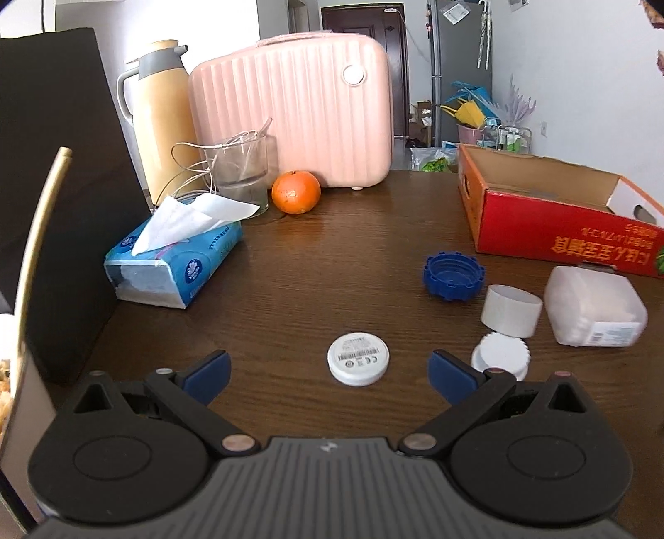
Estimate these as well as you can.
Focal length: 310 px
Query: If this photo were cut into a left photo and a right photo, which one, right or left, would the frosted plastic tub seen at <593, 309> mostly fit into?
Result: right
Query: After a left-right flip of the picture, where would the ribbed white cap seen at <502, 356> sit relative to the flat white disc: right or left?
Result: left
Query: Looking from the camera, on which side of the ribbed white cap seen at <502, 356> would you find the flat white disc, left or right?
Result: left
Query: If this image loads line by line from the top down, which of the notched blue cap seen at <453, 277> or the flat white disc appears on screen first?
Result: the notched blue cap
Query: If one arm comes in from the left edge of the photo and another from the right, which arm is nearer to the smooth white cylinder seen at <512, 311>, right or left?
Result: right
